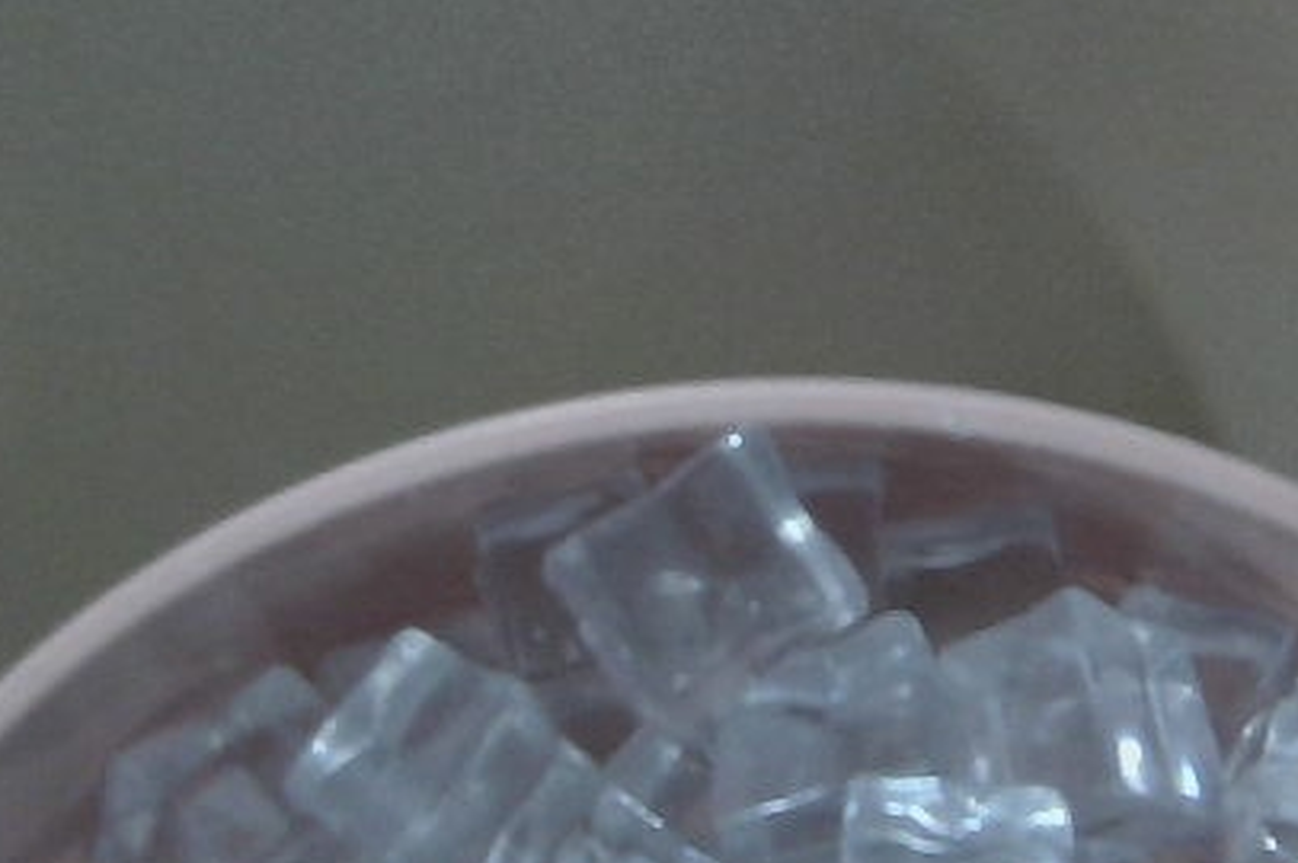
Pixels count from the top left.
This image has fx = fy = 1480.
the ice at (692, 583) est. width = 27 mm
